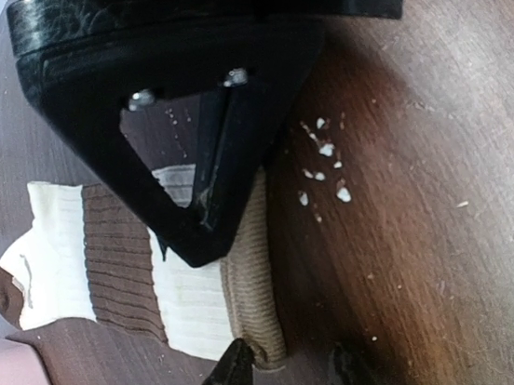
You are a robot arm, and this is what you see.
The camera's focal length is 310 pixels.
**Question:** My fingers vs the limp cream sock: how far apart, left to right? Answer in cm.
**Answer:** Left 11.4 cm.

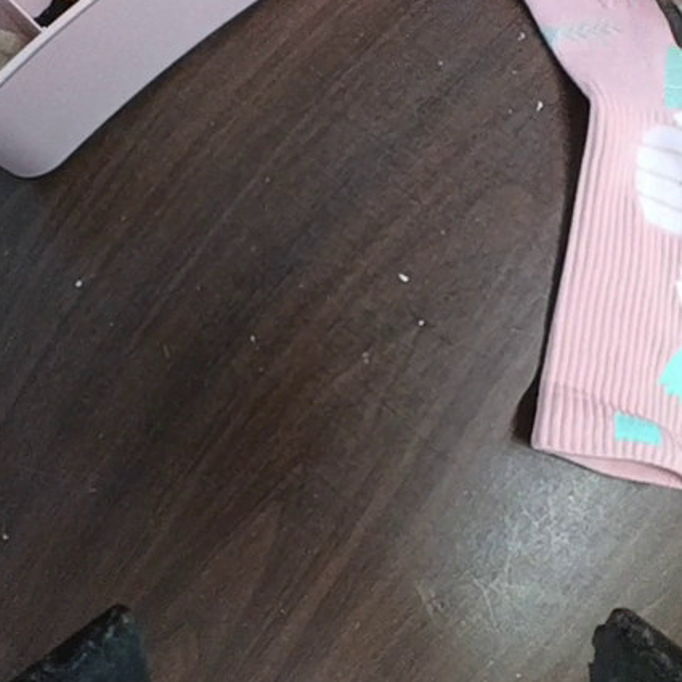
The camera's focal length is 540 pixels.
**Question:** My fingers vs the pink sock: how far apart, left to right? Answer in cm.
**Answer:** Right 11.8 cm.

